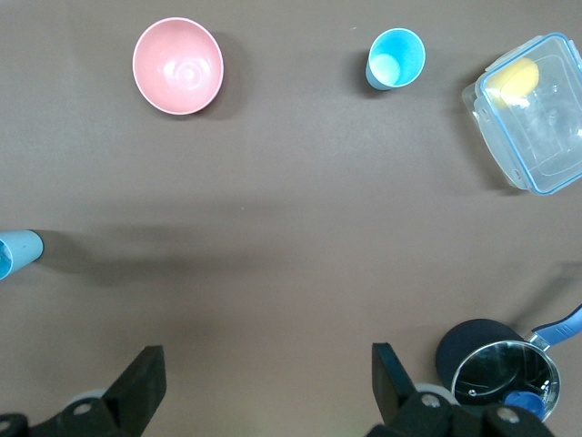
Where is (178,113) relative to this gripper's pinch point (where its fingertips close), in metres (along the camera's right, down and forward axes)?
(-0.164, -0.222, 0.371)

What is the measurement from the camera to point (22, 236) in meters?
0.577

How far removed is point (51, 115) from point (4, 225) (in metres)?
0.217

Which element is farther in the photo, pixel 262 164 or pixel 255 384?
pixel 255 384

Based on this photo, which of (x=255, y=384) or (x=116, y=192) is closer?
(x=116, y=192)

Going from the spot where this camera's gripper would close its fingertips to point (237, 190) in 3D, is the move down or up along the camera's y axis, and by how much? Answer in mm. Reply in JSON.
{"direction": "up", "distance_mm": 109}

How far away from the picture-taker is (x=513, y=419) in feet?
0.302

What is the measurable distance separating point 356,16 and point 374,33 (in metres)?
0.038

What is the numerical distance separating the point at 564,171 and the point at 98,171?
0.740 metres

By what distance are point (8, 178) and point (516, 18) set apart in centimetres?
87.1

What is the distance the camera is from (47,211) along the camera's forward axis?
24.04 inches

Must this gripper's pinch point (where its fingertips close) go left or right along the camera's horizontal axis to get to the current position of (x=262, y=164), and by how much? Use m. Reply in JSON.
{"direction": "left", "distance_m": 0.041}

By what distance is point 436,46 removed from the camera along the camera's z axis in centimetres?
54.9

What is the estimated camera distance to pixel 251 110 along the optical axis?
1.879 ft

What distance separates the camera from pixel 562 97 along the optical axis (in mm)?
506

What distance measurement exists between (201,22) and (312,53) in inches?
7.14

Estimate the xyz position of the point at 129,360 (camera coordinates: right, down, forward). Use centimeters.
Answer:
(-30.9, 26.6, 65.9)

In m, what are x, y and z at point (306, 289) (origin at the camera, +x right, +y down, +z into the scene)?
(0.023, 0.124, 0.625)

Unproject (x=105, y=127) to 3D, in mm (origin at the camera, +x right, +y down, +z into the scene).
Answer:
(-314, -153, 582)

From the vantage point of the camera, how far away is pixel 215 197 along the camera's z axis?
59.9cm

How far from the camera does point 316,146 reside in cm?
58.0

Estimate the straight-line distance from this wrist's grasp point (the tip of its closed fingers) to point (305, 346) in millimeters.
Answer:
512

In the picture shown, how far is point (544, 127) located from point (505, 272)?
0.249 m

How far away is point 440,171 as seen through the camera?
22.95 inches

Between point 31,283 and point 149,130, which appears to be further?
point 31,283
